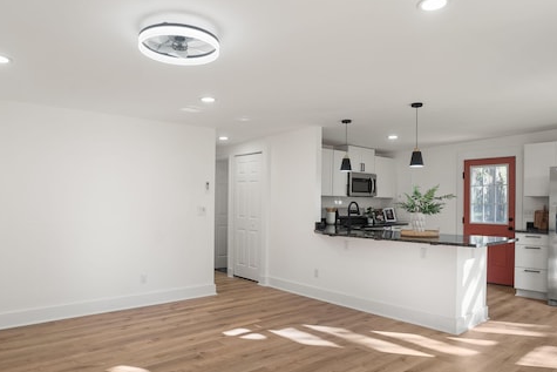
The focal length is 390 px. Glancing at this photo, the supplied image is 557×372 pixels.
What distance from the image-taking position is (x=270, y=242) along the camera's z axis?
628 centimetres

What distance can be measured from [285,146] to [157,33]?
383 centimetres

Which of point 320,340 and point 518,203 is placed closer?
point 320,340

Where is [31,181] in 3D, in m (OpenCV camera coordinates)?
(-2.75, -0.05, 4.27)

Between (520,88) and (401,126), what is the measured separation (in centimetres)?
184

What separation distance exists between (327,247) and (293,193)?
1.00 m

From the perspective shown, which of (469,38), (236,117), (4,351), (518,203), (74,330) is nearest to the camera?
(469,38)

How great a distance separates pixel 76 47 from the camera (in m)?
2.80

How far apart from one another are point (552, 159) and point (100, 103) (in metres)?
5.95

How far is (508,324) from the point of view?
4293mm

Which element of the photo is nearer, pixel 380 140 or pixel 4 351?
pixel 4 351

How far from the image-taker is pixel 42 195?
4.34 m

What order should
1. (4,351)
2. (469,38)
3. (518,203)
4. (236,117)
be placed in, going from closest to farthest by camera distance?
(469,38) → (4,351) → (236,117) → (518,203)

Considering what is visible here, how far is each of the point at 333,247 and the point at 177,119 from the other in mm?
2704

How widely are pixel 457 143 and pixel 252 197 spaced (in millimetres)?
3735

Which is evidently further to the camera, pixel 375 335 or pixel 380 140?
pixel 380 140

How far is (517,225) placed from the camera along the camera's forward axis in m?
6.17

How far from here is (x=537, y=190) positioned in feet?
18.6

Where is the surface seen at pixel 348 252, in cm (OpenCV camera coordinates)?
(93, 89, 514)

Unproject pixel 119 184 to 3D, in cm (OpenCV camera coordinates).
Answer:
(-201, -1, 488)

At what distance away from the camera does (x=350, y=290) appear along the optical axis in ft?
16.6

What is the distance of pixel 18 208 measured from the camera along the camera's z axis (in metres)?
4.19

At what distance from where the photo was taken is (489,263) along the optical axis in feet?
21.2
